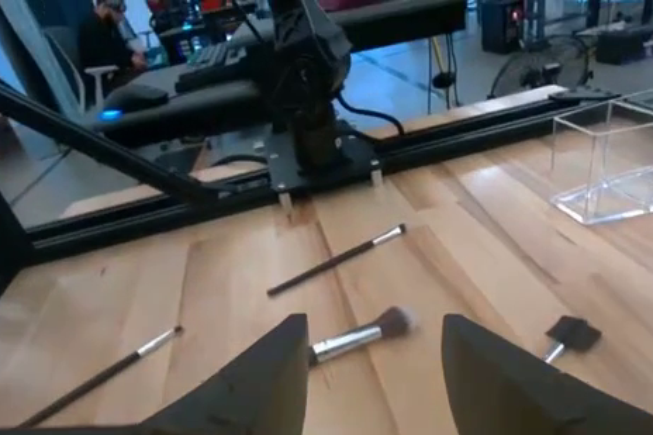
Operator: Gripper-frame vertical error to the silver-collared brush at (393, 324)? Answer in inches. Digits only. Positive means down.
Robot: 3.8
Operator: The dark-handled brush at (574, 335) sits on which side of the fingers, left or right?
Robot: right
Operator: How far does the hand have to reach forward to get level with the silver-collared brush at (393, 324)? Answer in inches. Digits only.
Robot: 7.0
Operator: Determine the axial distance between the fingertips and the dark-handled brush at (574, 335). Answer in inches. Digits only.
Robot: 5.9
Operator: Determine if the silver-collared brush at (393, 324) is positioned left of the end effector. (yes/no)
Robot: No
